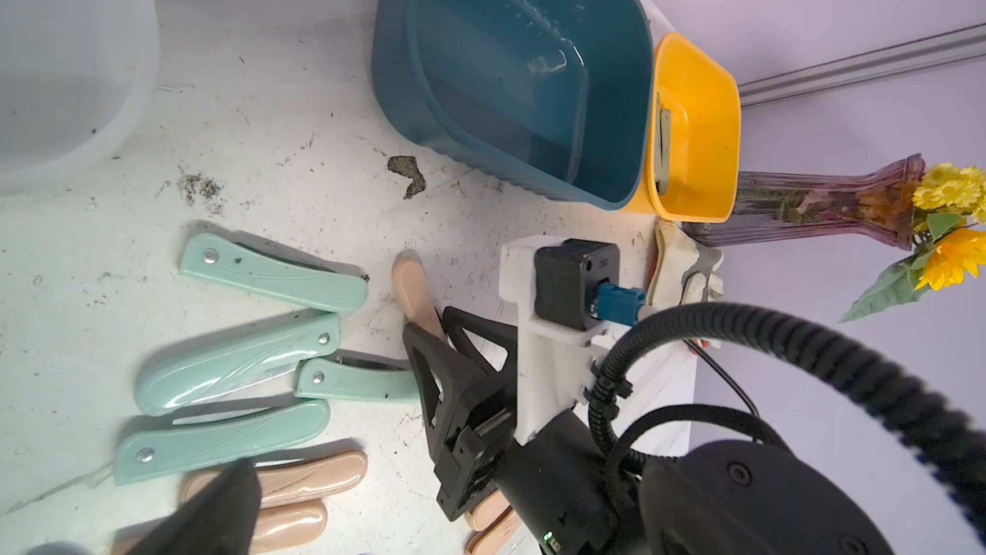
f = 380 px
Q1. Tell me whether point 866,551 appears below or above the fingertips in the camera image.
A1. below

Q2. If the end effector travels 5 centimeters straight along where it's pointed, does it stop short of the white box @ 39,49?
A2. yep

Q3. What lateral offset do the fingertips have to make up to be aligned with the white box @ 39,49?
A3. 0.166 meters left

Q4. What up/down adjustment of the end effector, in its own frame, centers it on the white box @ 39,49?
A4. 0.092 meters up

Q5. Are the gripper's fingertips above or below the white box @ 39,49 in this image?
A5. below

